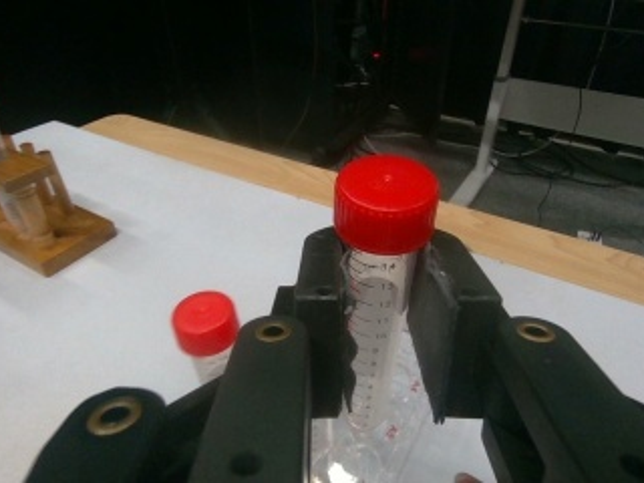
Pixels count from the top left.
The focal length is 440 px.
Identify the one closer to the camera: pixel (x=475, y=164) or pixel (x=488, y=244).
pixel (x=488, y=244)

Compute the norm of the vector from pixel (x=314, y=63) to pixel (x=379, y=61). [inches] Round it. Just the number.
27

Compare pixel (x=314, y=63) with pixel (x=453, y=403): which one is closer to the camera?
pixel (x=453, y=403)

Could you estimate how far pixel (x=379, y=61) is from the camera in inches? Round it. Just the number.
79

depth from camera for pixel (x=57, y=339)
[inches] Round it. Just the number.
12

